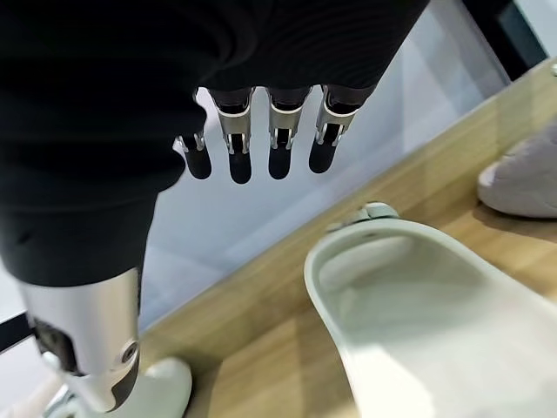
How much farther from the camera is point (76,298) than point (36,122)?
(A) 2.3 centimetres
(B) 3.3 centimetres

A

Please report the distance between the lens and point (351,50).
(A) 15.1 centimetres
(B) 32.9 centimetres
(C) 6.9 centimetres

C

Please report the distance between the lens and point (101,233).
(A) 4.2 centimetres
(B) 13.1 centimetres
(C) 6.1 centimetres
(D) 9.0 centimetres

C

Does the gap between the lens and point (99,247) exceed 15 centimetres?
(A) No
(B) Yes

A

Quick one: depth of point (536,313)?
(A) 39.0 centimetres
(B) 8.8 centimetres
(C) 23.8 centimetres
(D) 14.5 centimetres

D

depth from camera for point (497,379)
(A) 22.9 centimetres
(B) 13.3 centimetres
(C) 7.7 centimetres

B

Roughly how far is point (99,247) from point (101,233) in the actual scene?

0.4 centimetres

